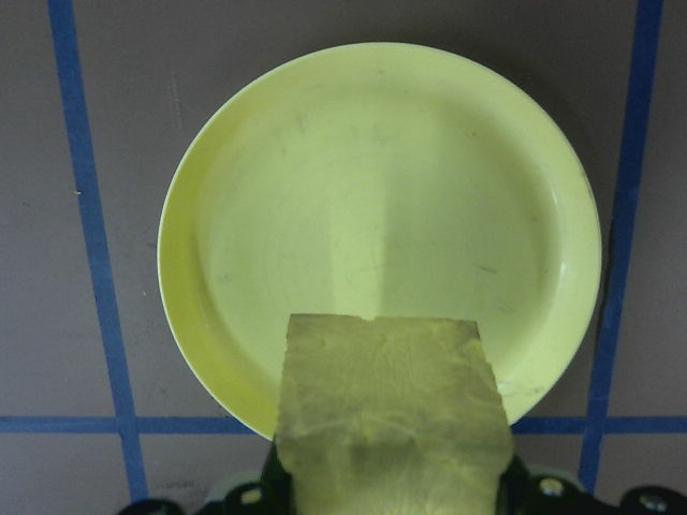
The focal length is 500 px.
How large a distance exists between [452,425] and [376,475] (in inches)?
0.94

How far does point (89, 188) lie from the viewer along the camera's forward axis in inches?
8.73

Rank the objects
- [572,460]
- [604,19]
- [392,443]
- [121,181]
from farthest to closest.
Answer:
[572,460] → [121,181] → [604,19] → [392,443]

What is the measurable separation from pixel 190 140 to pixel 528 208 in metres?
0.150

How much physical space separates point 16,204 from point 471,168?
8.05 inches

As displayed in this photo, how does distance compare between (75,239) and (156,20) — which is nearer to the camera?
(156,20)

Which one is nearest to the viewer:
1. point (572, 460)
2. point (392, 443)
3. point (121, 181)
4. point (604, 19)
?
point (392, 443)

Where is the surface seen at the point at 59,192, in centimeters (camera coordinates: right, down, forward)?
(-13.0, -2.9, 22.3)

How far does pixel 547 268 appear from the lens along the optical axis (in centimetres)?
22.1

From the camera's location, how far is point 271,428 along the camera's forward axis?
0.760 ft

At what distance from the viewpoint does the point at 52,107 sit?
0.696 feet

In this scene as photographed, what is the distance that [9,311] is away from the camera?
24.0cm

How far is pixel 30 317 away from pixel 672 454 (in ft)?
1.083

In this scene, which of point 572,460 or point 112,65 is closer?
point 112,65

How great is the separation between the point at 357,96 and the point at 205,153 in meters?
0.067

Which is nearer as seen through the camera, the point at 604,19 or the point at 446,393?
the point at 446,393

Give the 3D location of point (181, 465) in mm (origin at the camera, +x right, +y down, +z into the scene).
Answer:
(-88, 111, 264)

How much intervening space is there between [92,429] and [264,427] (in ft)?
0.325

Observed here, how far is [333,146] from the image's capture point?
211 millimetres

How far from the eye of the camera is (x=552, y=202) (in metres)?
0.212

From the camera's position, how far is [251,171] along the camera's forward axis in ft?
0.704

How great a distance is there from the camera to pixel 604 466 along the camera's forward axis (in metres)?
0.257

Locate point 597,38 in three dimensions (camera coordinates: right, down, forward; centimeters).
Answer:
(10.0, -8.8, 19.9)
